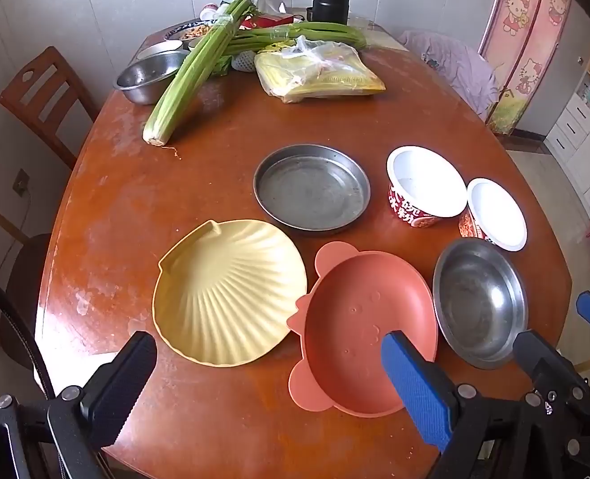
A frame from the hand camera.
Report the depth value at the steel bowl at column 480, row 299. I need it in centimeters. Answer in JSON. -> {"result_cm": 27.5}
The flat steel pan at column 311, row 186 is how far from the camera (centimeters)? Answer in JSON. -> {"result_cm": 34.0}
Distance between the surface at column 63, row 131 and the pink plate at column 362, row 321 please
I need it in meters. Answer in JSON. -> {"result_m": 1.332}
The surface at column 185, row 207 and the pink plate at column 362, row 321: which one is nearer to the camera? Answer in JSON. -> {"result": "pink plate at column 362, row 321"}
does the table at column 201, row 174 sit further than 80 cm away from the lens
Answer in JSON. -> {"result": false}
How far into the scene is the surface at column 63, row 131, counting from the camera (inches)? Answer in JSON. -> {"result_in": 32.0}
